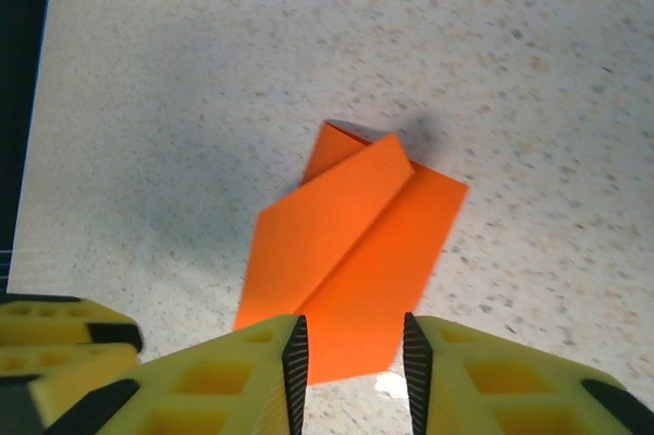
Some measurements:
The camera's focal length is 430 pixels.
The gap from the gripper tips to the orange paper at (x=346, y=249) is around 0.107 m.
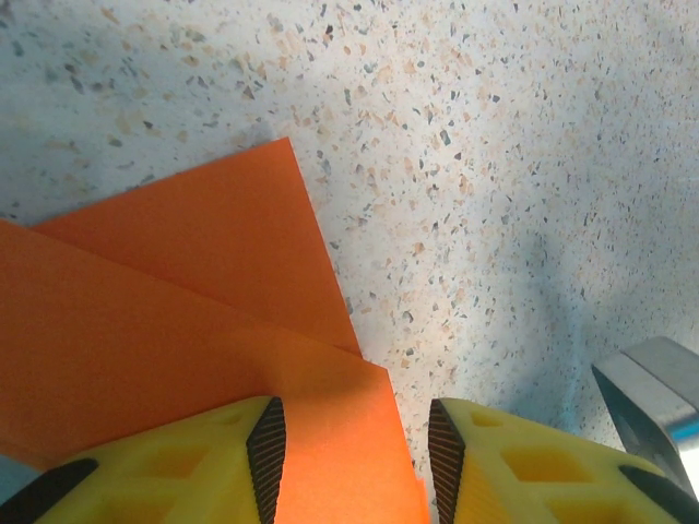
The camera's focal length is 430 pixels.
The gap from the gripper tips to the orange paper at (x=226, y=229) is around 0.049 m.
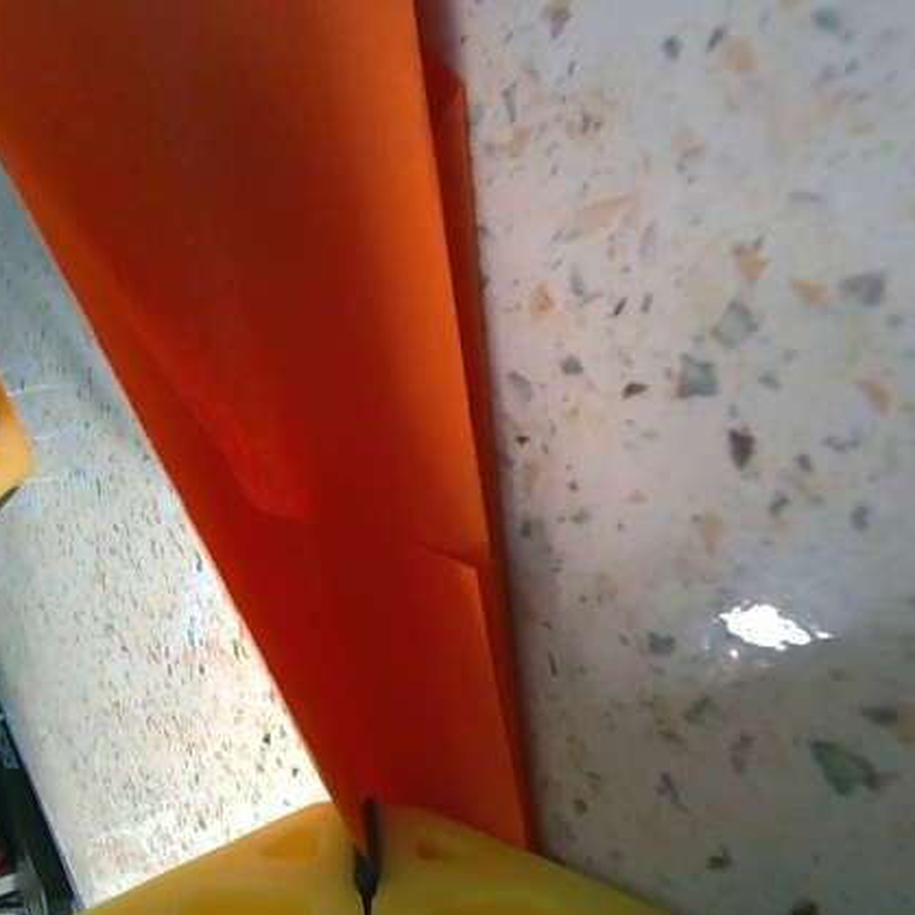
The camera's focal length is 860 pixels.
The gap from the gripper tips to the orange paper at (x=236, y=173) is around 0.074 m.
